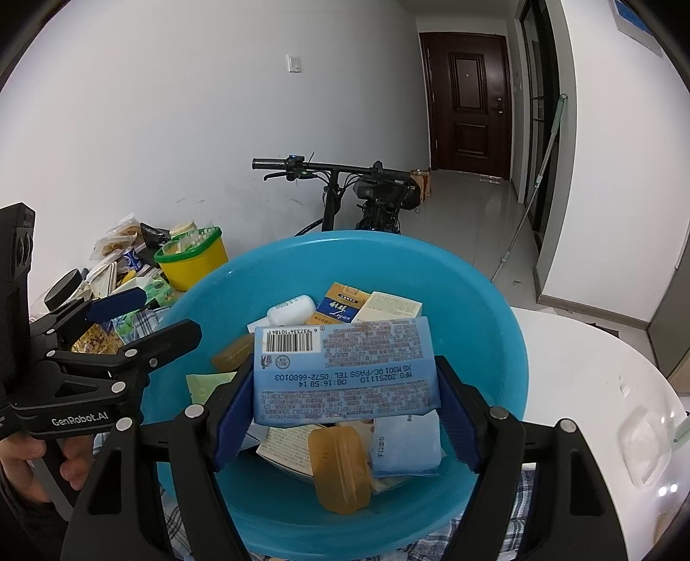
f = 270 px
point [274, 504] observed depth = 13.4 centimeters
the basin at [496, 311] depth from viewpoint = 20.2 centimeters
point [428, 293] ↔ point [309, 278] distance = 15.6 centimeters
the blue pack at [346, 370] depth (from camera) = 9.8 centimeters
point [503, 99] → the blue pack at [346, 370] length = 410.0 centimeters
